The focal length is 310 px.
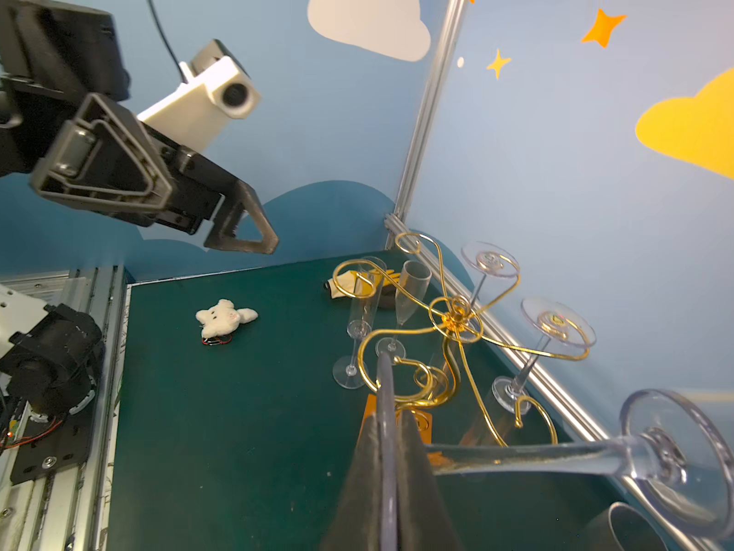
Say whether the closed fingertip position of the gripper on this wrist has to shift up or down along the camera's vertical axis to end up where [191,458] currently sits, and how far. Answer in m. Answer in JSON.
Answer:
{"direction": "down", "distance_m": 0.199}

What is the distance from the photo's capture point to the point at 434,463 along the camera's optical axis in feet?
0.382

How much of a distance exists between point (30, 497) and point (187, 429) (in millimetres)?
161

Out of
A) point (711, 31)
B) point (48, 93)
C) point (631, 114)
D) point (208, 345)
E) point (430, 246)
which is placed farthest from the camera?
point (430, 246)

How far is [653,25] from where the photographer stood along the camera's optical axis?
0.407 metres

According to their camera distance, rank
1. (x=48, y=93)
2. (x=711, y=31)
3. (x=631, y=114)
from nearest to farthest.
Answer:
(x=48, y=93) → (x=711, y=31) → (x=631, y=114)

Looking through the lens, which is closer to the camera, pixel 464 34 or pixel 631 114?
pixel 631 114

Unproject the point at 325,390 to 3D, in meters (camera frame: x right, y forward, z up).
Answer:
(-0.075, 0.591, -0.195)

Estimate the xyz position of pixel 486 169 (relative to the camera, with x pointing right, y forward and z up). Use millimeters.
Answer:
(285, 706, 238)

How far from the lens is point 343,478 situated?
0.488m

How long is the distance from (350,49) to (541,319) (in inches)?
26.39

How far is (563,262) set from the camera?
58.0 cm

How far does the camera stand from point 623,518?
31.6 centimetres

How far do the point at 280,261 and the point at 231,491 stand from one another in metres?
0.558

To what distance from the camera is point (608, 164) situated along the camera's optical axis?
48.8 cm

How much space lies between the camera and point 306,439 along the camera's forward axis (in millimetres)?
521

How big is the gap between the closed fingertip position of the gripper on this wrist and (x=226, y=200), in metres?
0.260

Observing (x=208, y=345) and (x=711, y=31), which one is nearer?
(x=711, y=31)

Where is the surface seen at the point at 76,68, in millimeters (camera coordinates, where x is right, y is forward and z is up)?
(-213, 227, 142)

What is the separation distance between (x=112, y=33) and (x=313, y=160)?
56.3cm

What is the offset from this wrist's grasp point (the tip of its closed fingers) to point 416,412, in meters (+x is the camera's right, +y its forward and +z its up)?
(0.086, 0.466, -0.182)

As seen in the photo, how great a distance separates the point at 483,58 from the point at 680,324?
0.618 meters

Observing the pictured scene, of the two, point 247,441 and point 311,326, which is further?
point 311,326

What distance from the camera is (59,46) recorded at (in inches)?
8.57

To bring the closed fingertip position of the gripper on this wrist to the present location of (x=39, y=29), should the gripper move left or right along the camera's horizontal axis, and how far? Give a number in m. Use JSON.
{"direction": "left", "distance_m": 0.220}

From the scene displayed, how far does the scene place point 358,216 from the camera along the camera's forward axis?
954 mm

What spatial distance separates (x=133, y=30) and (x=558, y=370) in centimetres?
97.5
